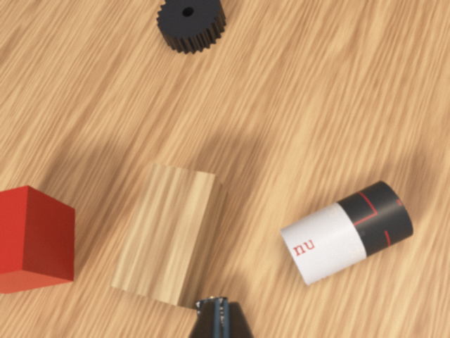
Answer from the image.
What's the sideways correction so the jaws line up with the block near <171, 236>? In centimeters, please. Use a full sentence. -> The sideways correction needed to align the end effector with the block near <171, 236> is 2.8cm to the left.
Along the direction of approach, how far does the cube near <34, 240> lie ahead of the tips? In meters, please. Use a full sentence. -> In the gripper's forward direction, the gap from the tips to the cube near <34, 240> measures 0.110m.
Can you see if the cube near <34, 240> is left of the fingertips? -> Yes.
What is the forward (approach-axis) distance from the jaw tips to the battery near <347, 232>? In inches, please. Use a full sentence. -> The forward distance from the fingertips along the gripper's pointing direction to the battery near <347, 232> is 3.2in.
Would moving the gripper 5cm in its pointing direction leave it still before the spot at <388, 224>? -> Yes.
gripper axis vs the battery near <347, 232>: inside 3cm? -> No.
